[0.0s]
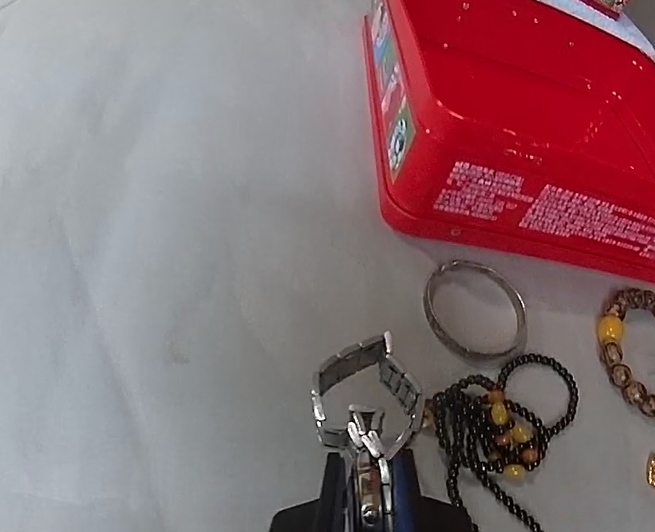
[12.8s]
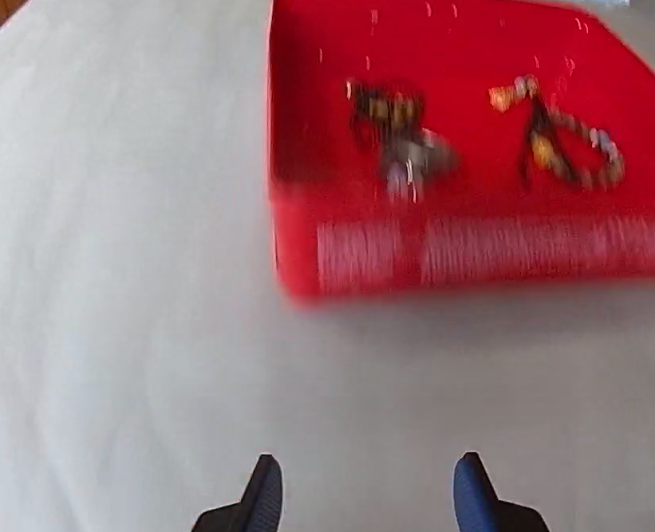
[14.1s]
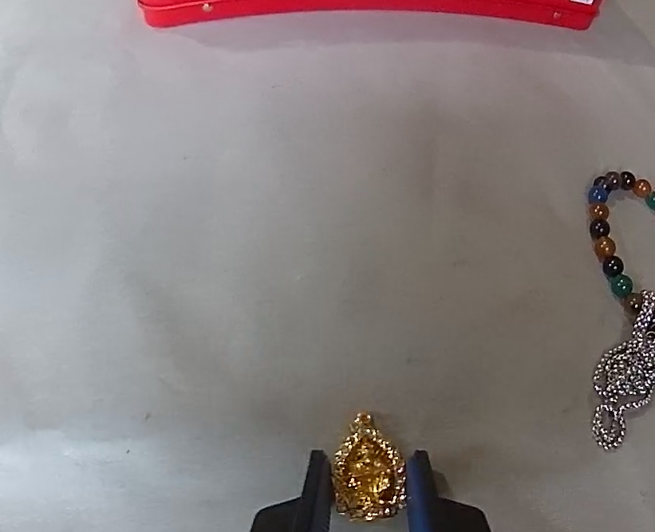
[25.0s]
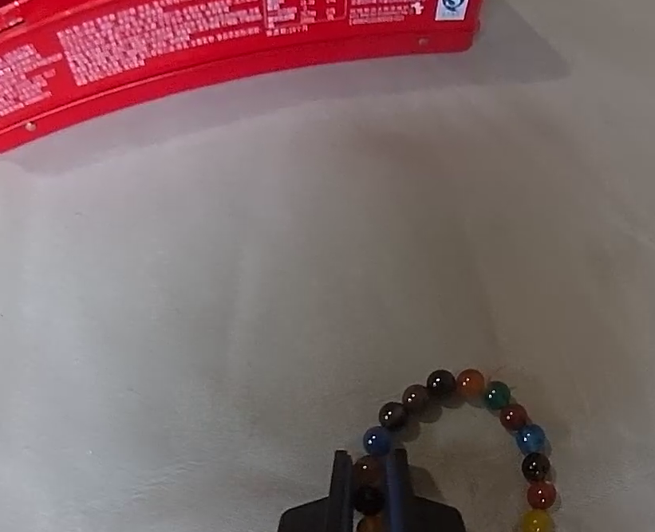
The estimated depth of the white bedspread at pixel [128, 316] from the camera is 0.143 m.
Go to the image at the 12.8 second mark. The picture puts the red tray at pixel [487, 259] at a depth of 0.204 m.
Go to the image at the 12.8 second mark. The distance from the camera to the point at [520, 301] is 0.222 m.
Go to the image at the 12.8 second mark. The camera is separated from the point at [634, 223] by 0.190 m.
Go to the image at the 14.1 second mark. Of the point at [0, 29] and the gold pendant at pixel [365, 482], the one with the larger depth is the point at [0, 29].
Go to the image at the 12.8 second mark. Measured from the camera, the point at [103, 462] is 0.175 m away.
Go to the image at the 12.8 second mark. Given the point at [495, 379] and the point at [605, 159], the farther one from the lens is the point at [605, 159].
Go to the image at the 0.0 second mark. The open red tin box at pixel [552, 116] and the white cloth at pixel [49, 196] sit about 0.340 m from each other.
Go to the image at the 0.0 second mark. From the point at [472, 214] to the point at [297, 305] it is 0.090 m.
